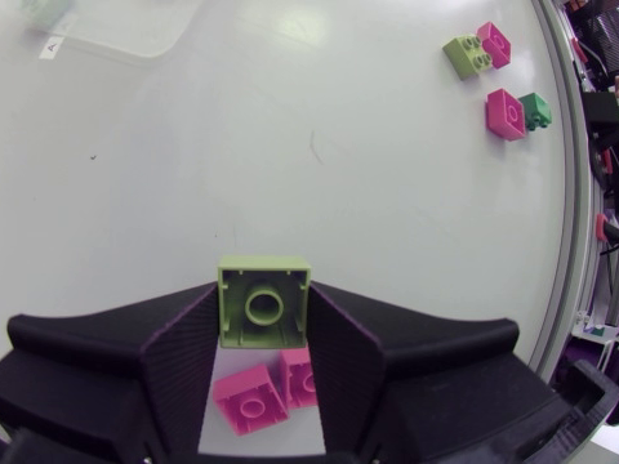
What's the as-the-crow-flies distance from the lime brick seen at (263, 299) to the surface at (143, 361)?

6.1 cm.

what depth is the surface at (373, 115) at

16.6 cm.

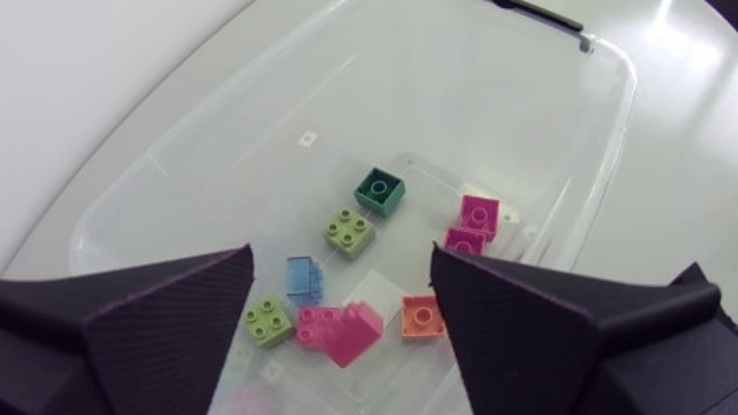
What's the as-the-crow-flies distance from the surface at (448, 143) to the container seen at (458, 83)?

8.9 cm.

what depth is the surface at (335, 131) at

27.1 cm.

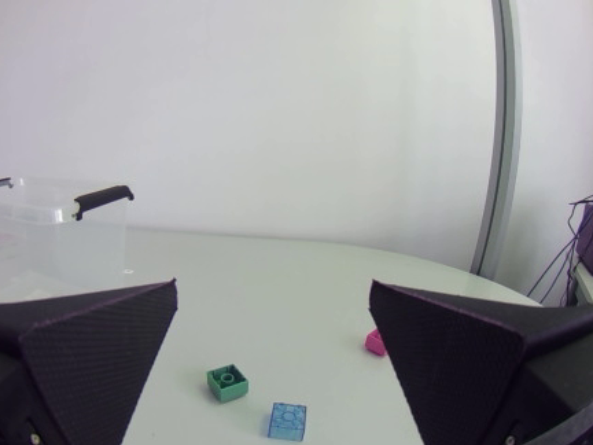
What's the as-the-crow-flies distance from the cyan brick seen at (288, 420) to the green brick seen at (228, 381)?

8.3 cm.

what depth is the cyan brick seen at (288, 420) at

23.9 cm.

